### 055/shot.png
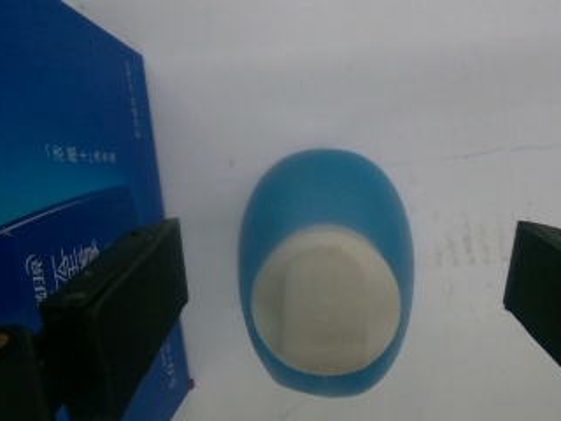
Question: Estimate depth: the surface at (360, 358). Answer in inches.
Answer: 3.9 inches

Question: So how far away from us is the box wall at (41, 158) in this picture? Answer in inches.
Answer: 6.4 inches

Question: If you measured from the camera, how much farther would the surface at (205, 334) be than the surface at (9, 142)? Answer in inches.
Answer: 6.2 inches

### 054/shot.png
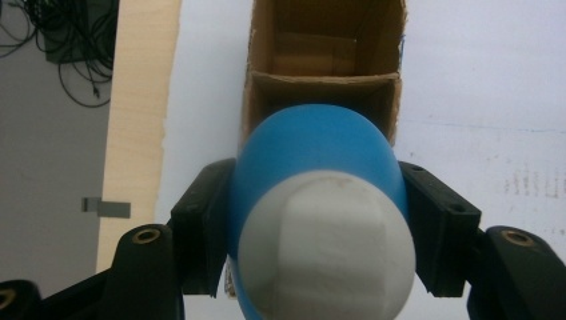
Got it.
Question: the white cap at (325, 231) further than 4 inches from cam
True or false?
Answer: False

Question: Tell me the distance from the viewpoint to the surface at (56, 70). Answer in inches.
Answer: 41.4 inches

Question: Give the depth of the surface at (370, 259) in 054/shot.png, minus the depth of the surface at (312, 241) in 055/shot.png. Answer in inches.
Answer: -1.7 inches

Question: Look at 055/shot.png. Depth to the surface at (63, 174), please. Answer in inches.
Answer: 7.0 inches

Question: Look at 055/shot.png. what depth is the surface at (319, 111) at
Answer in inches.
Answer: 10.9 inches

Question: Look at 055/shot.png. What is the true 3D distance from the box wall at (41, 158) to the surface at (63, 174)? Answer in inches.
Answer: 0.6 inches

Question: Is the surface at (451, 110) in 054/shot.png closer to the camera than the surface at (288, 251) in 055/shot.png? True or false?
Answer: False

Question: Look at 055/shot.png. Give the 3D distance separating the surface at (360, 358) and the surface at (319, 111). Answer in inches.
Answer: 8.2 inches

